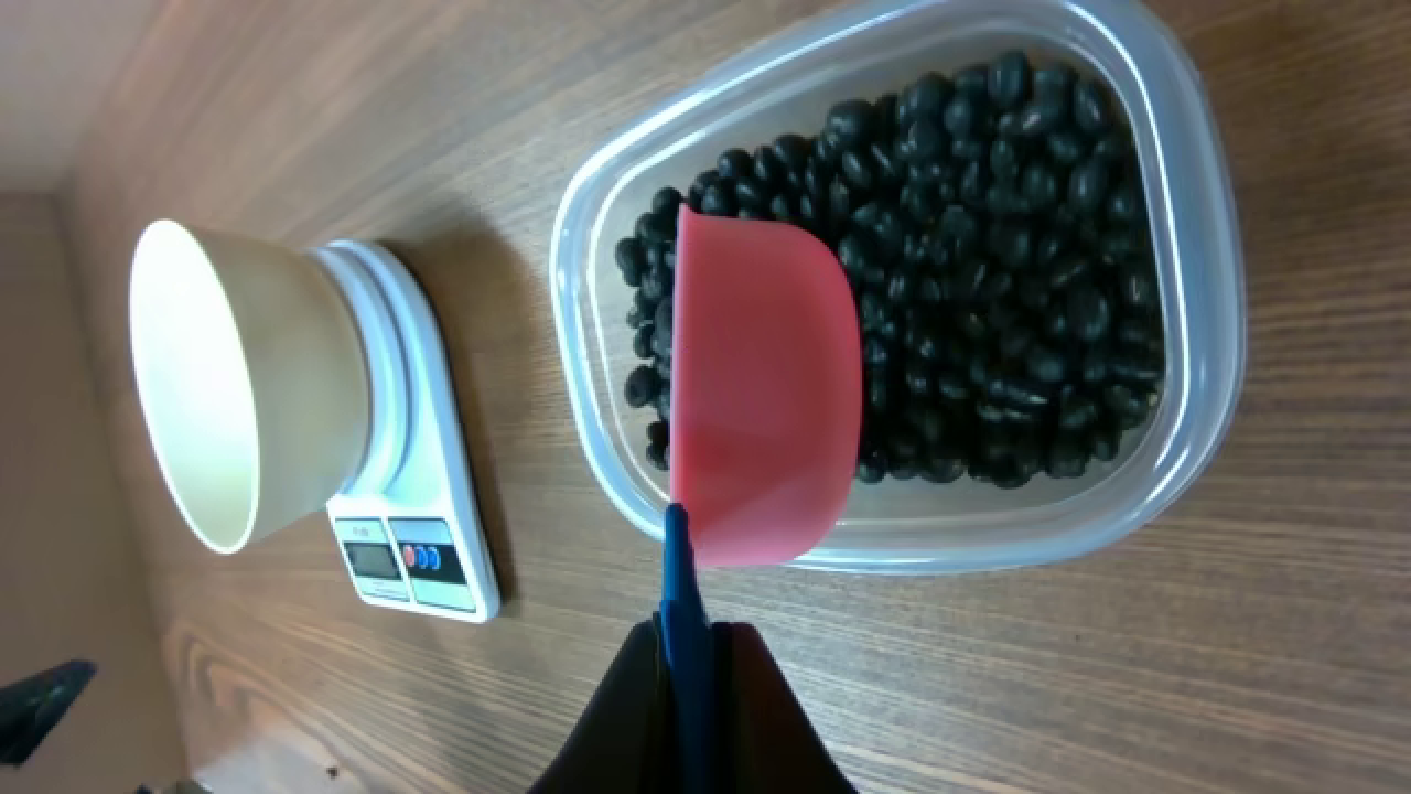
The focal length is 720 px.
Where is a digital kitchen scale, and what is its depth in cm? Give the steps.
Position in the image: (404, 517)
Edges: (343, 242), (426, 614)
Apparent size = √((426 − 343)² + (614 − 242)²) = 381 px
Real size ≈ 21.7 cm
Depth = focal length × real size ÷ apparent size = 720 × 21.7 ÷ 381 = 41.0 cm
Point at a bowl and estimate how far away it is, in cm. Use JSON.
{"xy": [918, 528], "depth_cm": 16.2}
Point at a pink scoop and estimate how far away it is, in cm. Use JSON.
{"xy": [766, 340], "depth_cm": 12.5}
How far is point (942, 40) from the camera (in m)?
0.144
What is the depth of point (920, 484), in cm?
18.4
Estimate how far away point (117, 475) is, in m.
0.927
